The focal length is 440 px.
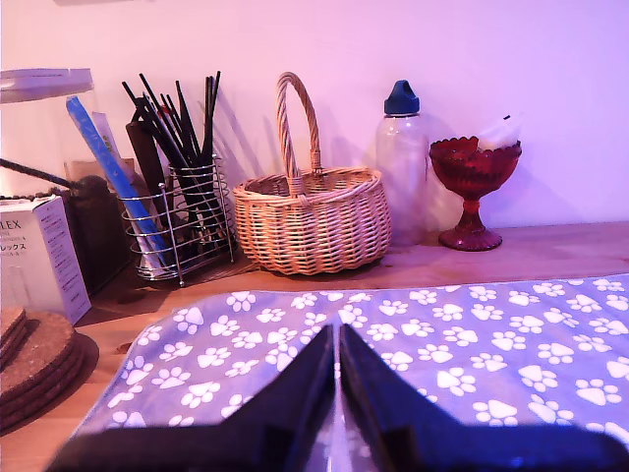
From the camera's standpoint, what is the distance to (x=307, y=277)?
0.604 m

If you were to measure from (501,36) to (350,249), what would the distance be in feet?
1.209

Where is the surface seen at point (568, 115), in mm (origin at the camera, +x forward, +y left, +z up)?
(654, -368, 182)

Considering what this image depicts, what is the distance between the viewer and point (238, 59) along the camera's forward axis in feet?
2.138

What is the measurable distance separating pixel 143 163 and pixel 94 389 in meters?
0.284

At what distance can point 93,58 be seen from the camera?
0.662 metres

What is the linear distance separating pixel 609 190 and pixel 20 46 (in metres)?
0.923

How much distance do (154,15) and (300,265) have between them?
0.416 metres

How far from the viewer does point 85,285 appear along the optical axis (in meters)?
0.573

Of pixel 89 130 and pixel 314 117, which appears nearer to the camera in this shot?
pixel 89 130

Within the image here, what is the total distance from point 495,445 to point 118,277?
684 mm

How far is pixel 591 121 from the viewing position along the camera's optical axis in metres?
0.655

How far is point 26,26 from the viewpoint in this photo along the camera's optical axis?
0.651 metres

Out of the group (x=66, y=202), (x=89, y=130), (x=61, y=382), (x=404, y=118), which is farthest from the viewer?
(x=404, y=118)

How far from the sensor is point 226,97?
2.207 feet

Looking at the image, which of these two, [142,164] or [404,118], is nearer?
[142,164]

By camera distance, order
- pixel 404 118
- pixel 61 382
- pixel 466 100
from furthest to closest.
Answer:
1. pixel 466 100
2. pixel 404 118
3. pixel 61 382

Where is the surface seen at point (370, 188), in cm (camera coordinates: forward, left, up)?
(55.7, -6.6, 6.5)

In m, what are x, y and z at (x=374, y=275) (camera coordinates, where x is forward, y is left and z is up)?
(0.609, -0.079, -0.049)

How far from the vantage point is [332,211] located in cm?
54.2

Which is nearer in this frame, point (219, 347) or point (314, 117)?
point (219, 347)

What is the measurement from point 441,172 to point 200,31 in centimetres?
39.9

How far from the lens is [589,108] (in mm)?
649
